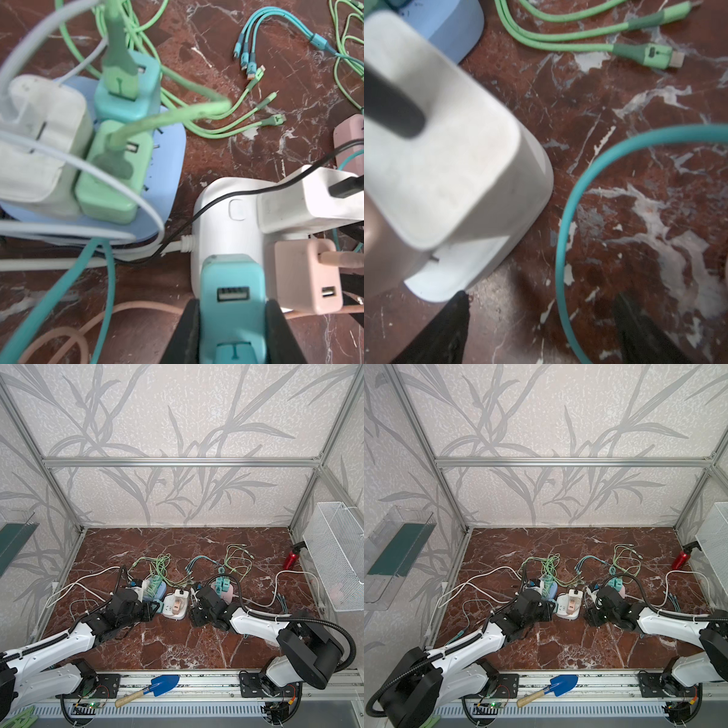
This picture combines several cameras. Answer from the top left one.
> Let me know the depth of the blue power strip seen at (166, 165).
17.0 cm
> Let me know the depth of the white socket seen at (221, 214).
16.8 cm
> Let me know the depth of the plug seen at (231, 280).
8.4 cm
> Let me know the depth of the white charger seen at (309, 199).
11.9 cm
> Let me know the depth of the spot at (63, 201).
11.1 cm
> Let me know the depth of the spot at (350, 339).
18.9 cm
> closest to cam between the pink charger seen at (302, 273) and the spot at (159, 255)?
The pink charger seen at (302, 273)
